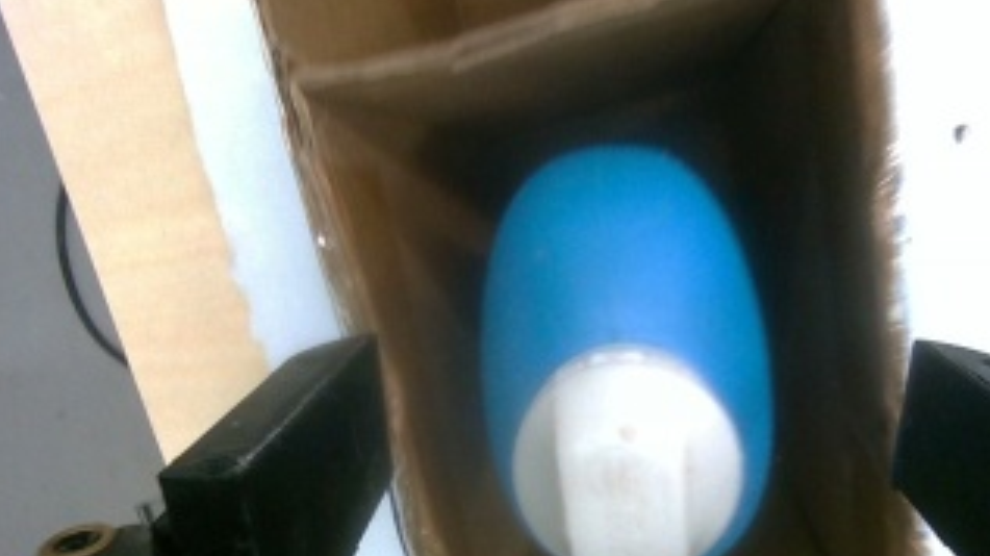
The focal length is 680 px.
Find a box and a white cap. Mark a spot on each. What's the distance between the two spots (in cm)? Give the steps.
Box: pixel (451, 76), depth ≈ 12.3 cm
White cap: pixel (626, 445), depth ≈ 7.0 cm
Gap across the image ≈ 6.6 cm
Depth gap = 12.3 - 7.0 = 5.3 cm
Total distance = sqrt(gap across the image^2 + depth gap^2) = sqrt(6.6^2 + 5.3^2) = 8.5 cm
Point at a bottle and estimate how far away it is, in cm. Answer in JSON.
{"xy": [626, 373], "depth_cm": 7.6}
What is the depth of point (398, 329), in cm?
13.8
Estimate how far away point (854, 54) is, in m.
0.110
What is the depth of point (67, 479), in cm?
110.8
